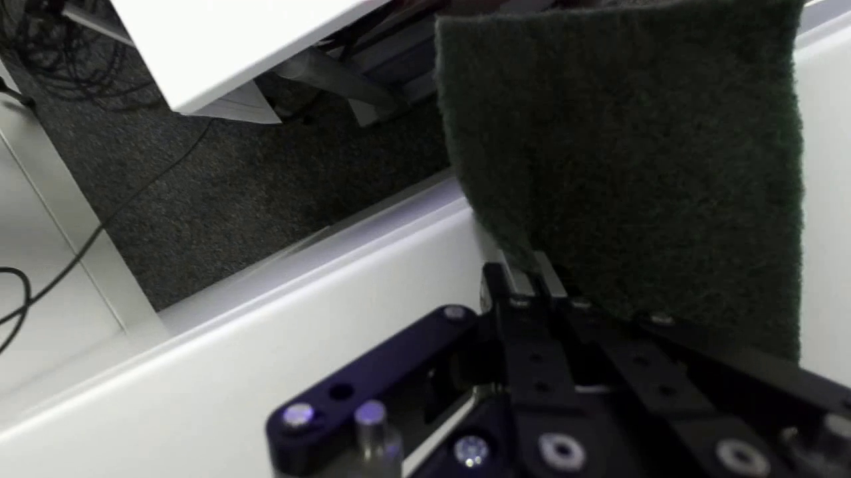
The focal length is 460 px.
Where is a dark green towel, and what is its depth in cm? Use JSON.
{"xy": [621, 123], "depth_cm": 16.1}
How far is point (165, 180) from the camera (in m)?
1.137
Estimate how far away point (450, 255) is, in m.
0.175
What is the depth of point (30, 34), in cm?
110.1
